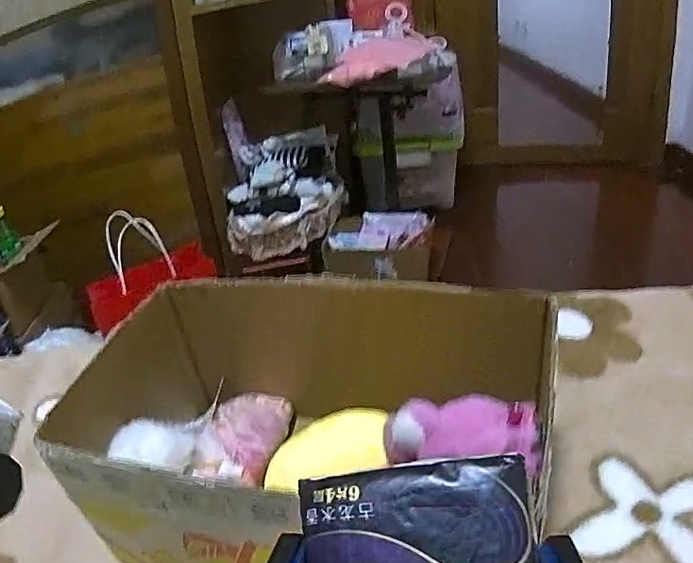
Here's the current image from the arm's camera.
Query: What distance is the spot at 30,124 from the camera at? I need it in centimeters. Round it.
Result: Approximately 135 centimeters
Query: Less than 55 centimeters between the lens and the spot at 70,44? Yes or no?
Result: No
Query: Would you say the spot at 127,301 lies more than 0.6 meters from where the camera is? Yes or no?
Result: Yes
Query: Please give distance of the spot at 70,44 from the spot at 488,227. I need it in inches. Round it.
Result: Approximately 49 inches
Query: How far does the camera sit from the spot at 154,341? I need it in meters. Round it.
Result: Approximately 0.35 meters
